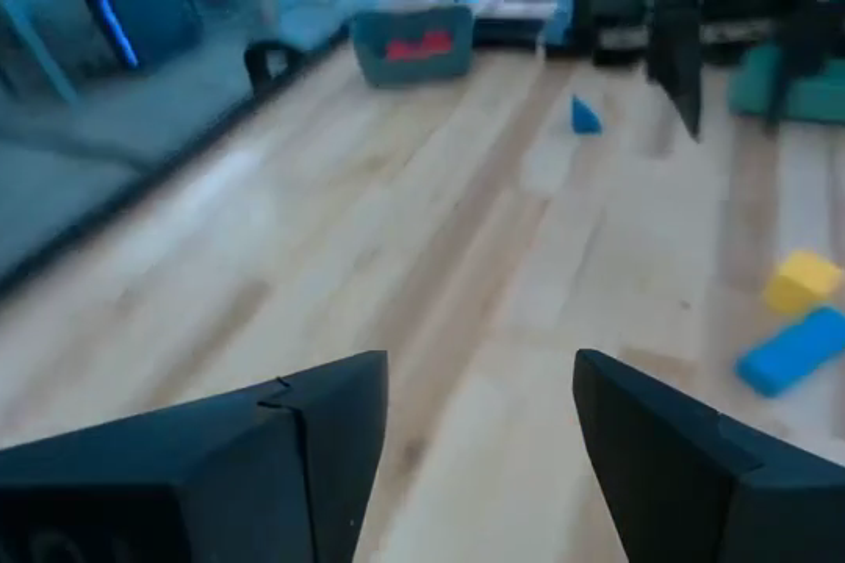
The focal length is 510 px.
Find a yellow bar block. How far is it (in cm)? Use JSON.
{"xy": [809, 279], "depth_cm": 32.1}
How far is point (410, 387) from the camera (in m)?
0.335
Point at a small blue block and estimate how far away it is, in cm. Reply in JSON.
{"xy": [816, 338], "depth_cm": 30.9}
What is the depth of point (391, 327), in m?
0.372
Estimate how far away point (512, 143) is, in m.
0.525
